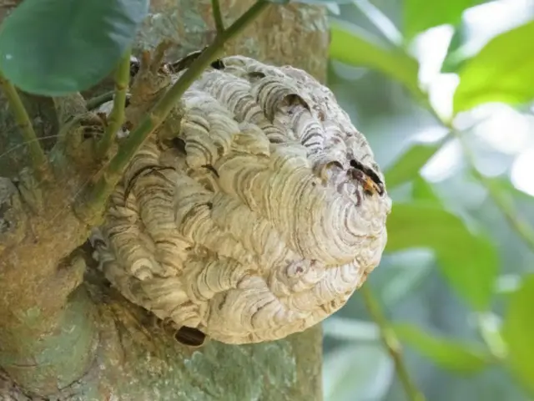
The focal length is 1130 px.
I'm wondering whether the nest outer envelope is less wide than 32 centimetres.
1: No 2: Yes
2: Yes
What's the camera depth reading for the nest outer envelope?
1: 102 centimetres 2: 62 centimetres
2: 62 centimetres
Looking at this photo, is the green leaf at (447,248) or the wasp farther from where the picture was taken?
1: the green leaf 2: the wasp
1: the green leaf
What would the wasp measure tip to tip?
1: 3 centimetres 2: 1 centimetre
1: 3 centimetres
